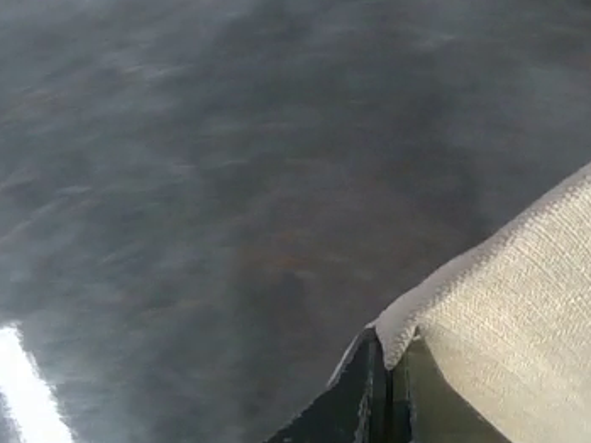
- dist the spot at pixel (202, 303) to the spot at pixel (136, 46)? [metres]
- 0.153m
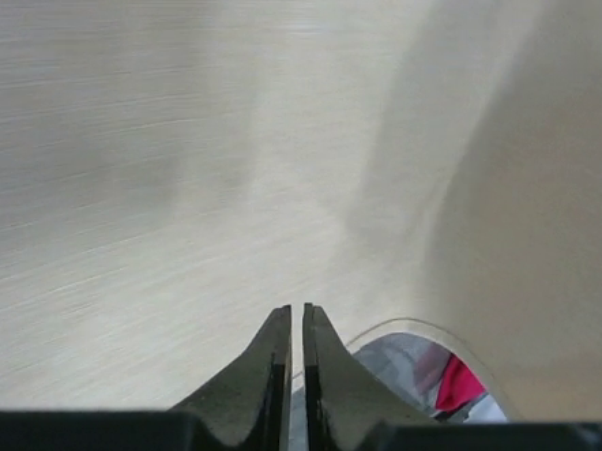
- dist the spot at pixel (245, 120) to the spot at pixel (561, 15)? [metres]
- 0.163m
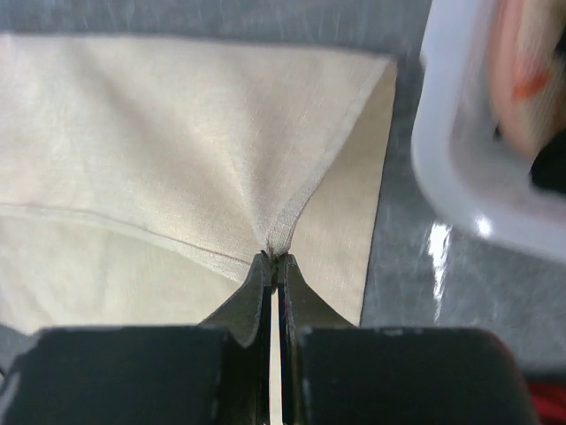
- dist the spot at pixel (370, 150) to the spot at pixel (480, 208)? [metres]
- 0.118m
